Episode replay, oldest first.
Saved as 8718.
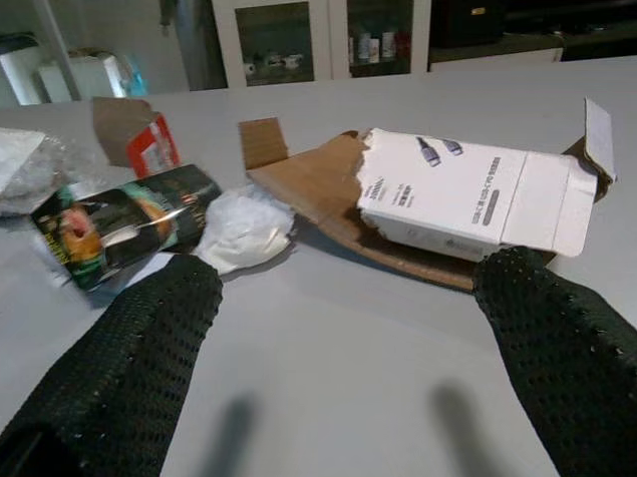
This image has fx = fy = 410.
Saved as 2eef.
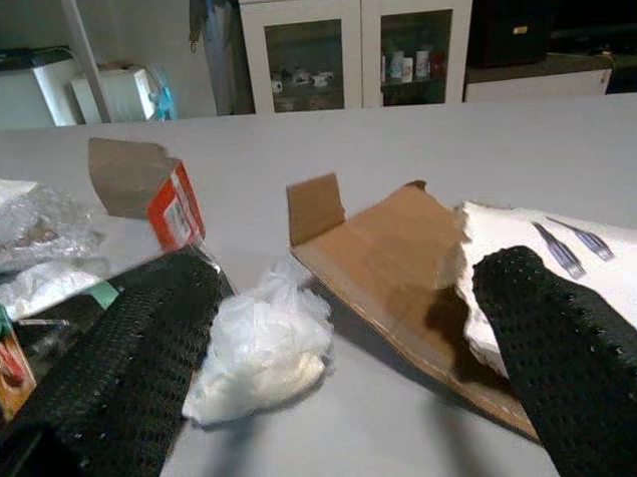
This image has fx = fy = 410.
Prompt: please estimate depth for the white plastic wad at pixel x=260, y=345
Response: 15.6 centimeters

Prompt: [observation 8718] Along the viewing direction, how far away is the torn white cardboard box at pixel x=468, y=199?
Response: 19.4 centimeters

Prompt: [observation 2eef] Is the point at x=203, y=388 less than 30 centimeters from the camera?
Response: Yep

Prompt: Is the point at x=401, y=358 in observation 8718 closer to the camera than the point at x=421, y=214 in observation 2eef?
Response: Yep

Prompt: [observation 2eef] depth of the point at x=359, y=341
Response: 19.1 centimeters

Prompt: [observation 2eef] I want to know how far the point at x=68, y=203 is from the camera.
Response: 27.8 centimeters

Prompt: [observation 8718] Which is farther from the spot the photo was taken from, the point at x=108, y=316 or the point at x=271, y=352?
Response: The point at x=271, y=352

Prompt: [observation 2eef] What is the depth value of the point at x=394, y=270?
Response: 21.0 centimeters

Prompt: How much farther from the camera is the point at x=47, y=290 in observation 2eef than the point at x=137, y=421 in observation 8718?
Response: 13.4 centimeters

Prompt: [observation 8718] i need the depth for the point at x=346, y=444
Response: 13.8 centimeters

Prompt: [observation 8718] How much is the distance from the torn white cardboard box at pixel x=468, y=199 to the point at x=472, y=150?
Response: 3.5 centimeters

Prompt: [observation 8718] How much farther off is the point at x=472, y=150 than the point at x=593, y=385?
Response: 14.9 centimeters

